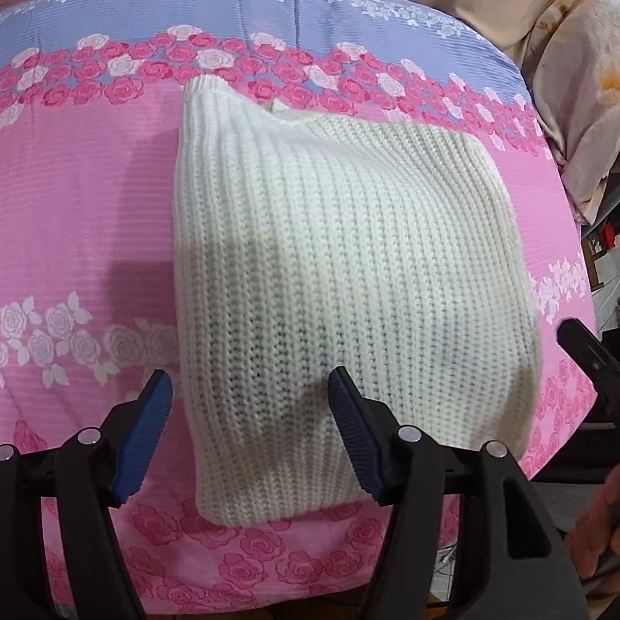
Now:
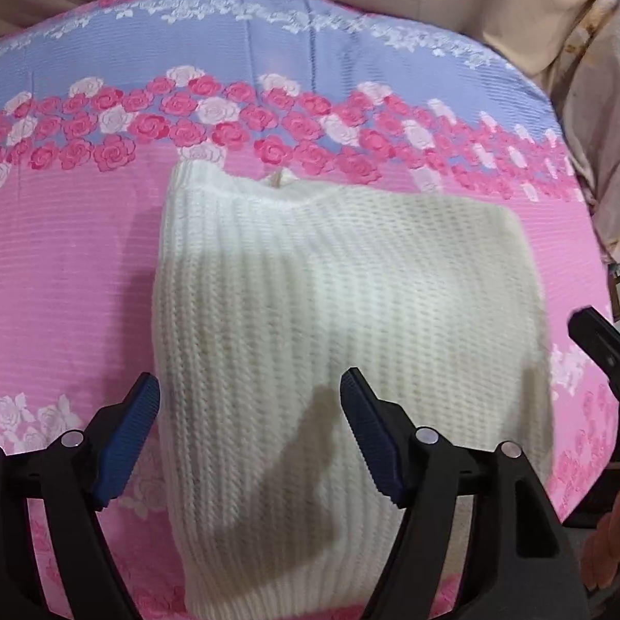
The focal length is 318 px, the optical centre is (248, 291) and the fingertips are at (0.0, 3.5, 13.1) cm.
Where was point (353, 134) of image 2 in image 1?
[332, 80]
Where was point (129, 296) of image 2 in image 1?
[144, 198]
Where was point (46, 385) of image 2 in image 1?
[56, 285]
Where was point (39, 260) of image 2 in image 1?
[56, 175]
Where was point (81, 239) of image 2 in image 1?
[95, 156]
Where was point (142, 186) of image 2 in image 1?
[152, 113]
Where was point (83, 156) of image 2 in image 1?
[95, 93]
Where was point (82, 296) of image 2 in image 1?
[97, 202]
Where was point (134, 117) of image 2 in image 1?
[141, 63]
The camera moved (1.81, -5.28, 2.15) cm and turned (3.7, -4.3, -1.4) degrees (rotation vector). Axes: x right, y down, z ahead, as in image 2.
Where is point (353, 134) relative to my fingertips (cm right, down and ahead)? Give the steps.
Match in image 1: (332, 80)
Lens distortion: too large to triangulate
Depth by eye ≈ 23.8 cm
Right of the camera ≈ 9.0 cm
Down from the camera ≈ -13.5 cm
Offset = (right, down, depth) - fingertips = (9.0, -13.5, 23.8) - (0.0, 3.5, 13.1) = (9.0, -17.0, 10.7) cm
Between the fingers? no
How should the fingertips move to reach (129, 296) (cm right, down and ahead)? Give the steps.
Match in image 1: (144, 198)
Lens distortion: too large to triangulate
Depth by eye ≈ 18.5 cm
Right of the camera ≈ -7.3 cm
Down from the camera ≈ 0.3 cm
Offset = (right, down, depth) - fingertips = (-7.3, 0.3, 18.5) - (0.0, 3.5, 13.1) = (-7.3, -3.2, 5.4) cm
Between the fingers? no
